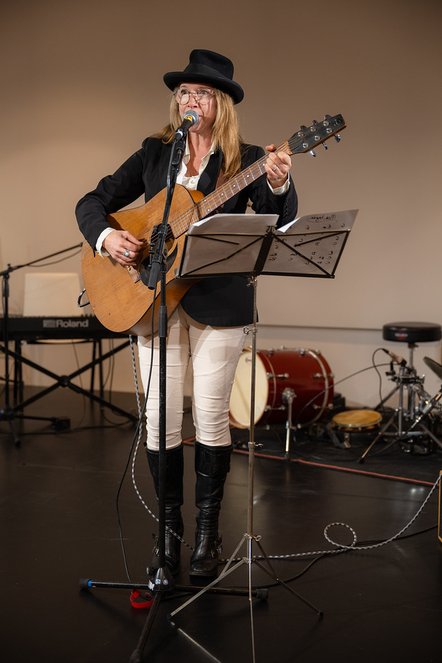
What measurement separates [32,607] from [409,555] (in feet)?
4.62

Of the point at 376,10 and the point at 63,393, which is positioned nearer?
the point at 376,10

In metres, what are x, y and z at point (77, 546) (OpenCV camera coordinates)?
(-0.57, 0.85, 2.43)

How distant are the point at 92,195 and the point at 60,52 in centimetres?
451

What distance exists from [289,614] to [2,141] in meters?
5.68

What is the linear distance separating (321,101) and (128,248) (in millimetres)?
3721

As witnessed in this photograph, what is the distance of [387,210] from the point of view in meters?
5.01

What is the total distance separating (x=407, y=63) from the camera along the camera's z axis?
4855mm

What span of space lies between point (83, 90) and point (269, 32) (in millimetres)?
1871

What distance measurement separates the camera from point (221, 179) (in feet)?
6.63

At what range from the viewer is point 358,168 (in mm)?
5070

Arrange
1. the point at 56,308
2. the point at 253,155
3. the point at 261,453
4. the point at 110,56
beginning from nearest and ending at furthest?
the point at 253,155 < the point at 261,453 < the point at 56,308 < the point at 110,56

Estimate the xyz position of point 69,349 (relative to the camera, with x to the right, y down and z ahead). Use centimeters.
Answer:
(-153, 18, 619)

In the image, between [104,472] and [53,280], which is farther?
[53,280]

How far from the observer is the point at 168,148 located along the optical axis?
6.95ft

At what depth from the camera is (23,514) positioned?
2773 mm

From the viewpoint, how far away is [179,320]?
2080 millimetres

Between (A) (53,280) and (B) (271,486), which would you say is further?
(A) (53,280)

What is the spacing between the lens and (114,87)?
5.80 m

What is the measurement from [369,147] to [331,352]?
1.73m

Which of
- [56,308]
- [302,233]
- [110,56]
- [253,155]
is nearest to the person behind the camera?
[302,233]

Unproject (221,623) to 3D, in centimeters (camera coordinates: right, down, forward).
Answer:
(0, 90, 189)

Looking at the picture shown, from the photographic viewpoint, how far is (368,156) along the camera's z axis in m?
5.03
